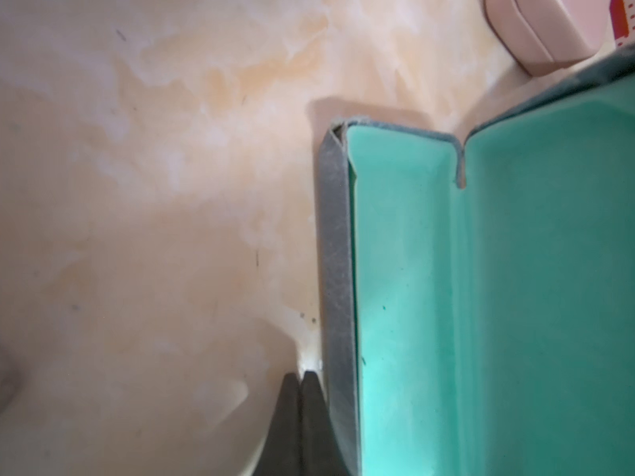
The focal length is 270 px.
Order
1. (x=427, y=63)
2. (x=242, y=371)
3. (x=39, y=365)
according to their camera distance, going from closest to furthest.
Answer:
(x=39, y=365) < (x=242, y=371) < (x=427, y=63)

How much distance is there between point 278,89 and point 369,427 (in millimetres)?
122

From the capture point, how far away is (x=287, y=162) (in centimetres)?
9.6

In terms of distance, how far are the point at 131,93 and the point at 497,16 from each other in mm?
190

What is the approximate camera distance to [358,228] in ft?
0.338

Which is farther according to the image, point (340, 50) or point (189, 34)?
point (340, 50)

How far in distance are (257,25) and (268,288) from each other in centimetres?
8.4

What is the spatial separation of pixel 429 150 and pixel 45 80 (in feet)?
0.407

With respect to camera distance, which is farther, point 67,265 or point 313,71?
point 313,71

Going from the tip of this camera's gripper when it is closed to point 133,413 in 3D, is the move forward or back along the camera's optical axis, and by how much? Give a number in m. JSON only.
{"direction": "back", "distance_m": 0.022}

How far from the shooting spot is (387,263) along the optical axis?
0.361 ft

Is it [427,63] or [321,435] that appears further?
[427,63]

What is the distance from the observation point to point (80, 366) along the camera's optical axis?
67 mm

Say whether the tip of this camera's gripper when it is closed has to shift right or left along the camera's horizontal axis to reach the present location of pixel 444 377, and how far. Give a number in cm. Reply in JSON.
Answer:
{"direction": "right", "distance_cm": 6.1}

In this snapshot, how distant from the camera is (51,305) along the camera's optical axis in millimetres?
64

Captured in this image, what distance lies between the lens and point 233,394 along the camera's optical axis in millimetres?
88

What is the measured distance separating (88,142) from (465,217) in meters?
0.139

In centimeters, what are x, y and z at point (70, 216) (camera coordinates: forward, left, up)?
(6.5, 6.5, 0.5)

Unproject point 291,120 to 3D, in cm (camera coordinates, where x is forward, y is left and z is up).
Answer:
(9.6, 1.0, 4.0)

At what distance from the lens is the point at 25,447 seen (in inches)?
2.43

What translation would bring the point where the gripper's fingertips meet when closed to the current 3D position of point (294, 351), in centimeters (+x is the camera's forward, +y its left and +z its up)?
(0.3, 0.2, 1.1)

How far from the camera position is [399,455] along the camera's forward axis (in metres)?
0.109

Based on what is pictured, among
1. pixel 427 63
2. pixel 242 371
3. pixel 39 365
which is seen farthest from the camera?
pixel 427 63

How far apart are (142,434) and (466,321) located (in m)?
0.127

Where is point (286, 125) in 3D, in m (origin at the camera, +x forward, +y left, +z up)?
(0.095, 0.011, 0.038)

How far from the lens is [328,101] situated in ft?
0.339

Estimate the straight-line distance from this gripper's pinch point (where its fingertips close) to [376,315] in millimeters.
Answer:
38
